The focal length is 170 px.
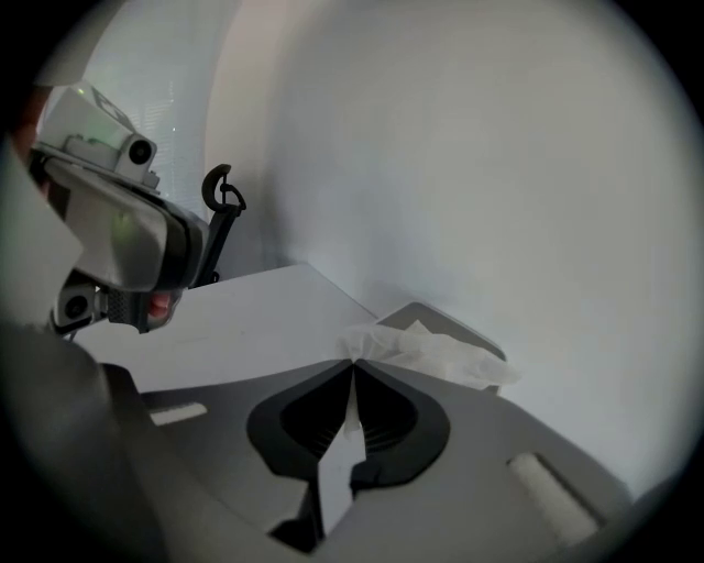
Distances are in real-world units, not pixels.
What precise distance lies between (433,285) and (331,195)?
0.847ft

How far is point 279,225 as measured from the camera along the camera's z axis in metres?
0.577

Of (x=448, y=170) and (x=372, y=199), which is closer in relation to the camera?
(x=448, y=170)

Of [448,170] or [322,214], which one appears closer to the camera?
[448,170]

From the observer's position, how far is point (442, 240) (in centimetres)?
17.5

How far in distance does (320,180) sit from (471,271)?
0.335 meters

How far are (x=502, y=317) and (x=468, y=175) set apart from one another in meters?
0.152

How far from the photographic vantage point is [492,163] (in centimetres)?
11.2

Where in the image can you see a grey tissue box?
(440,322)

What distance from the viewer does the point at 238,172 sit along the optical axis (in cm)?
73.4

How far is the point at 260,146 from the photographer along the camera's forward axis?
628mm

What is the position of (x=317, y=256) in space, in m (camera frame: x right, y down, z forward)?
(-0.091, -0.056, 0.411)

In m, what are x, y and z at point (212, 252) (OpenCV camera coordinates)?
(-0.449, -0.086, 0.436)

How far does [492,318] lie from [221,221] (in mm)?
684

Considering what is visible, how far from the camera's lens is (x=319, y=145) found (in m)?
0.300

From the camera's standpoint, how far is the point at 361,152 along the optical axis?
228 mm

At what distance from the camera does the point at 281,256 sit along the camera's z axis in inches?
25.44

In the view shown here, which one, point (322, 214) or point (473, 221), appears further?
point (322, 214)

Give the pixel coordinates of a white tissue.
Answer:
(435, 352)
